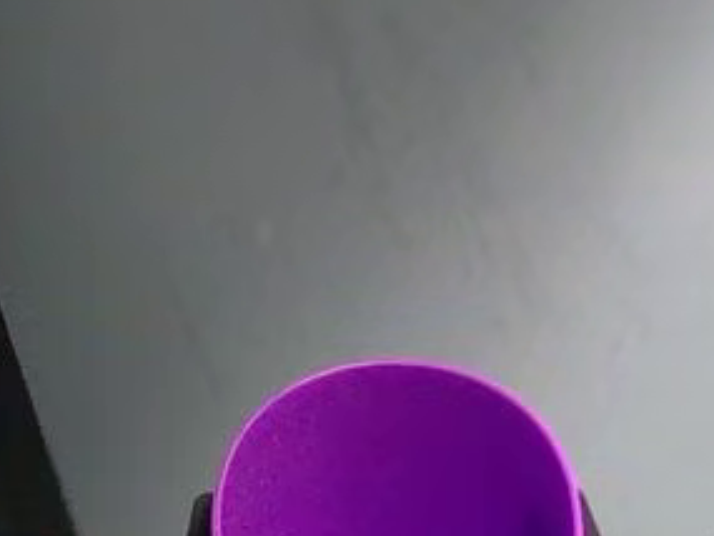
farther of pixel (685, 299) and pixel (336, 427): pixel (685, 299)
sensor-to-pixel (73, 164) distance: 81.4 centimetres
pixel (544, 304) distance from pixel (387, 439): 56.3 centimetres
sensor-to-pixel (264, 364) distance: 77.6 centimetres
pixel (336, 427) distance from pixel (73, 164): 69.7 centimetres
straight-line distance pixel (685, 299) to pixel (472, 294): 14.7 centimetres
